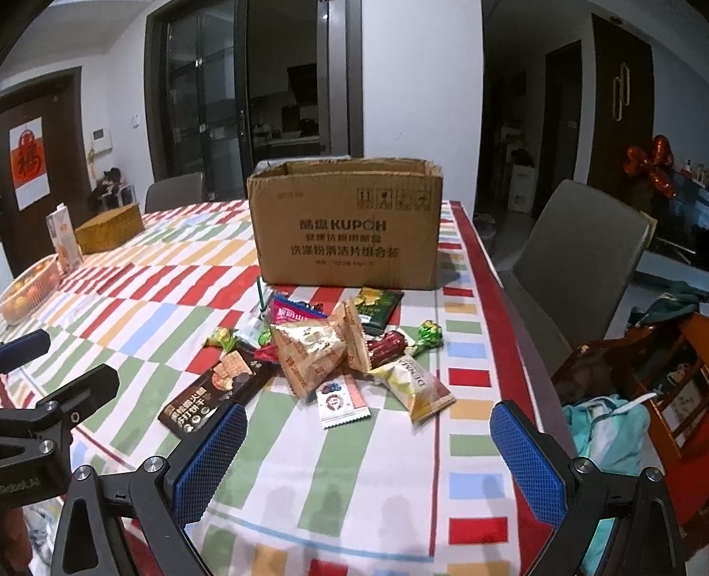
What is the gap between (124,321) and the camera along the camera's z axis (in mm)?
348

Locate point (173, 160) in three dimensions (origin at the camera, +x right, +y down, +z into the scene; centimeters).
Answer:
(-133.5, -96.5, 175.1)

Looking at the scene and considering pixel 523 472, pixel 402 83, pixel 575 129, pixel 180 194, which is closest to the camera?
pixel 523 472

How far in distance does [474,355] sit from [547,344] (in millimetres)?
488

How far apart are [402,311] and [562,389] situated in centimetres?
29.8

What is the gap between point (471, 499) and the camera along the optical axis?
0.15 metres

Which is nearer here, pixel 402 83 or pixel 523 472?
pixel 523 472

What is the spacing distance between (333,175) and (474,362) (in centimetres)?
24.5

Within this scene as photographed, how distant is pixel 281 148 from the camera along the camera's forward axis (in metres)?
3.37

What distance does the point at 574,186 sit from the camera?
1.985 ft

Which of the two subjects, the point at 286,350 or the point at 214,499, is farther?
the point at 286,350

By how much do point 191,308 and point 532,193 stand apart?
3.71 m

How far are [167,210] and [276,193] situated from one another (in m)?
0.88

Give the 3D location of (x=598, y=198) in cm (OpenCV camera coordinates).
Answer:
(58.9, -23.6, 52.2)

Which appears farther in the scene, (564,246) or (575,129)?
(575,129)

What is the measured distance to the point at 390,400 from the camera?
23.6 centimetres

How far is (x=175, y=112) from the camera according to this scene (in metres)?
1.55

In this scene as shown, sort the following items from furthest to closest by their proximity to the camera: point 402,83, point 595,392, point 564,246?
point 402,83 → point 564,246 → point 595,392

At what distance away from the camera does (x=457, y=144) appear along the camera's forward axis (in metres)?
1.31

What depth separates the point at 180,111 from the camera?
154.2 centimetres

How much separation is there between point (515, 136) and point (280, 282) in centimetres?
396.9

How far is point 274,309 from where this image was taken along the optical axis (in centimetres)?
28.3

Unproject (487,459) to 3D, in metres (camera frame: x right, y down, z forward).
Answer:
(0.098, 0.125, 0.177)
